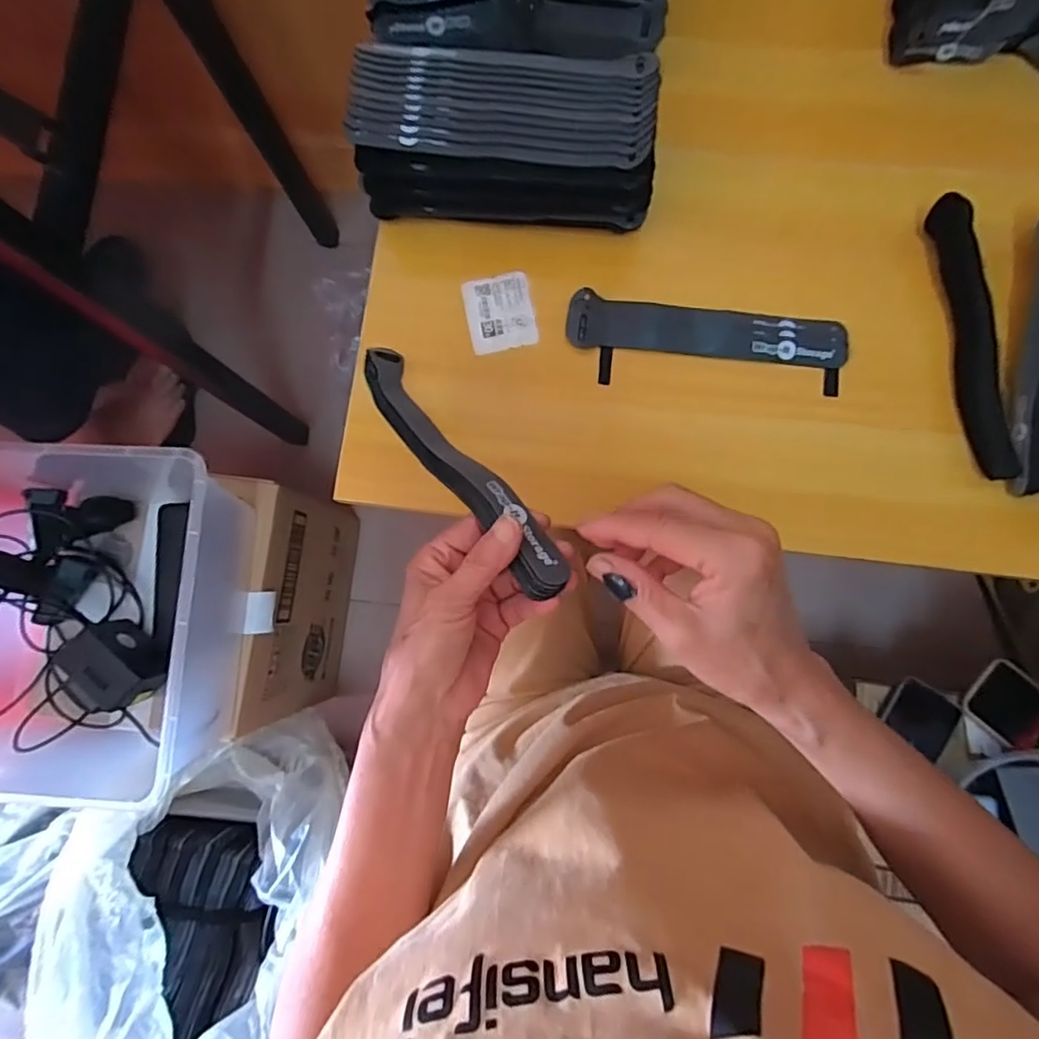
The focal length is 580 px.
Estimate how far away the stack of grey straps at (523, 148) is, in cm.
41.3
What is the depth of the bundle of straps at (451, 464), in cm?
32.6
